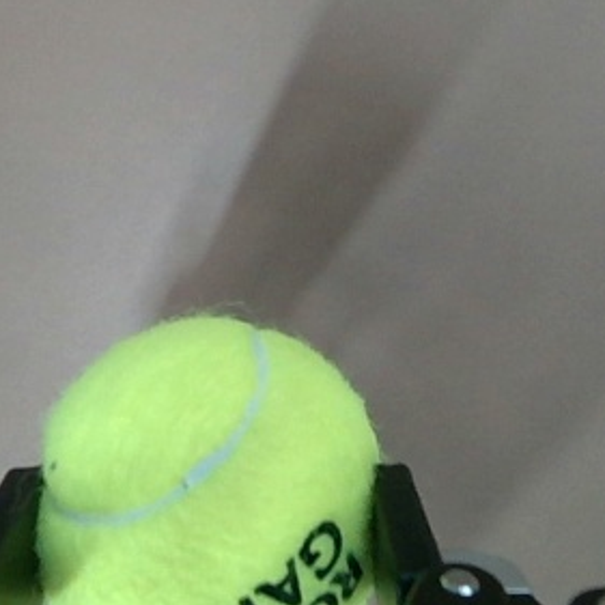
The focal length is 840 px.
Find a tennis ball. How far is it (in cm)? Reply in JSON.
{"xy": [212, 451], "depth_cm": 12.7}
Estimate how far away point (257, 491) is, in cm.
12.4
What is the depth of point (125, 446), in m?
0.130
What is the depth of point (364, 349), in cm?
50.8
